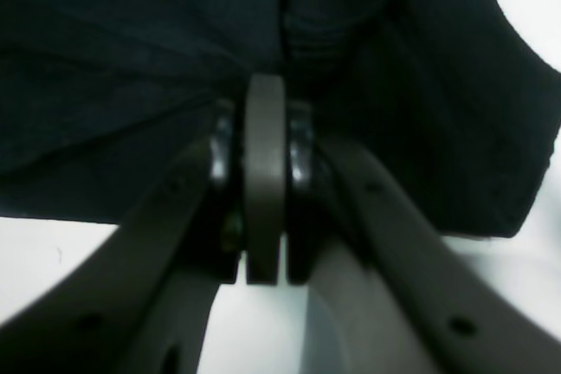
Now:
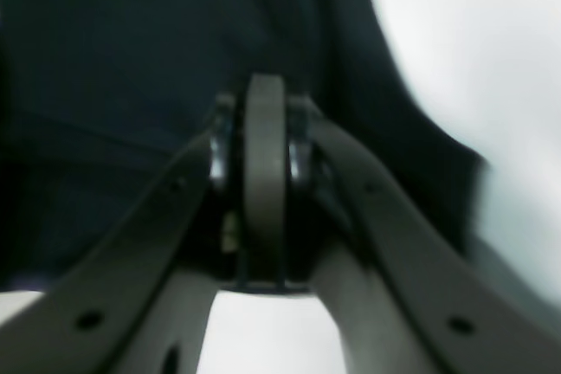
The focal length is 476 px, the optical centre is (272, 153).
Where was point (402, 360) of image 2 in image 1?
on the gripper
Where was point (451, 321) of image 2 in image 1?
on the gripper
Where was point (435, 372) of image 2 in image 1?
on the gripper
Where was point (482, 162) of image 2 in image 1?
out of view
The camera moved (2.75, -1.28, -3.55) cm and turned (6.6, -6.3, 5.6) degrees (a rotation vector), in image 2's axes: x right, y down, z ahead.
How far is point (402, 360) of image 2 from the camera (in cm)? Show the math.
Same point in image 1: it moves with the camera, so can't triangulate
Estimated depth ≈ 6.1 cm
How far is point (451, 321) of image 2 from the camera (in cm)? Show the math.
Same point in image 1: it moves with the camera, so can't triangulate
Estimated depth ≈ 5.9 cm
